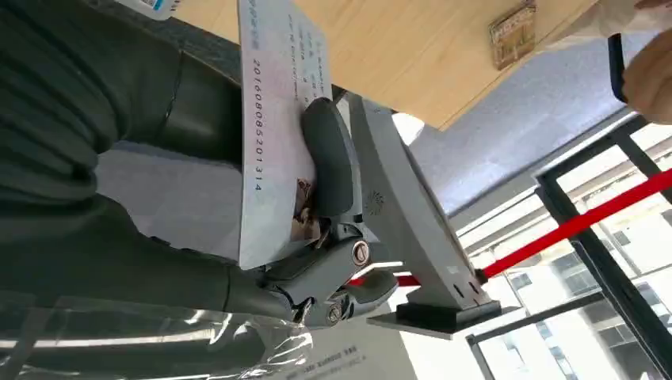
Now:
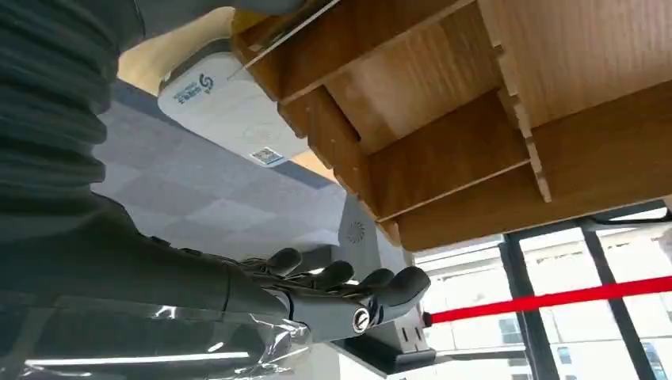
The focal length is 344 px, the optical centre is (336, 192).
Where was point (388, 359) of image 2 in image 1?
[448, 321]
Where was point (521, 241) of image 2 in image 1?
[558, 180]
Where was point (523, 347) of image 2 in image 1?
[600, 288]
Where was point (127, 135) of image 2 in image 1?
[125, 180]
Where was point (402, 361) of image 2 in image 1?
[463, 319]
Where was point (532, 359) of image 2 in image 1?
[613, 299]
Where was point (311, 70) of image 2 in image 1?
out of view
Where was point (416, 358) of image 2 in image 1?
[479, 313]
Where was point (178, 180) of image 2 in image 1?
[190, 214]
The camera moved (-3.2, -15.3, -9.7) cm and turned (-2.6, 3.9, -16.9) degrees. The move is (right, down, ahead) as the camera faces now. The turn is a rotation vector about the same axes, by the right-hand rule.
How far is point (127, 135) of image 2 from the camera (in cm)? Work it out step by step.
Match in image 1: (125, 180)
Lens distortion: small
With the camera's turn undone = (125, 180) rotated by (2.6, -3.9, 16.9) degrees = (106, 96)
Shift in y = 96 - 135 = -39 px
Pixels from centre = 96 - 192 = -96 px
Depth = (focal length * move down - pixels from centre * move ahead) / shift = (344 * (-15.3) - (-96) * (-9.7)) / (-39) = (-5263.2 - 931.2) / (-39) = -6194.4 / (-39) = 158.8 cm
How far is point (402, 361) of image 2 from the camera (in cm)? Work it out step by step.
Match in image 1: (463, 319)
Lens distortion: small
With the camera's turn undone = (463, 319) rotated by (2.6, -3.9, 16.9) degrees = (397, 326)
Shift in y = 326 - 361 = -35 px
Pixels from centre = 326 - 192 = 134 px
Depth = (focal length * move down - pixels from centre * move ahead) / shift = (344 * (-15.3) - 134 * (-9.7)) / (-35) = (-5263.2 - (-1299.8)) / (-35) = -3963.4 / (-35) = 113.2 cm
